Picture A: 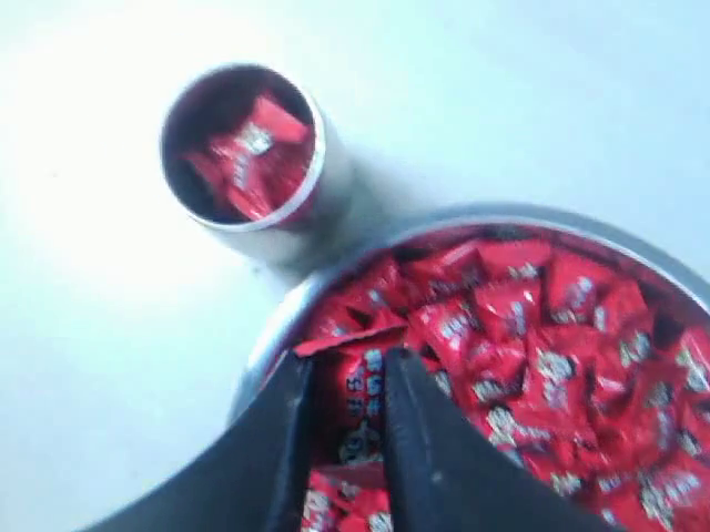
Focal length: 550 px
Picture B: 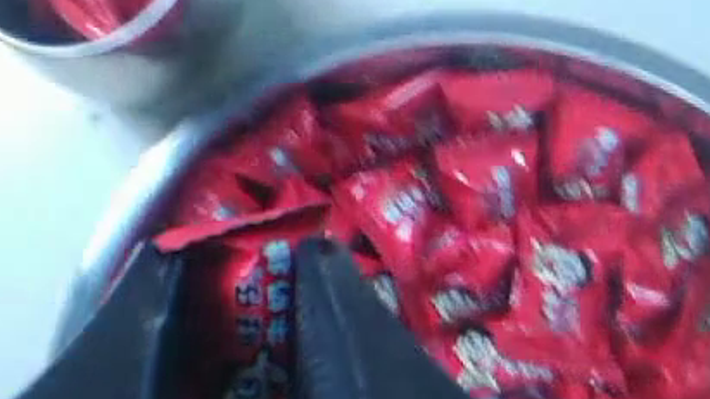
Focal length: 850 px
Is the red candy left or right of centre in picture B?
right
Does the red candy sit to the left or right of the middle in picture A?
right
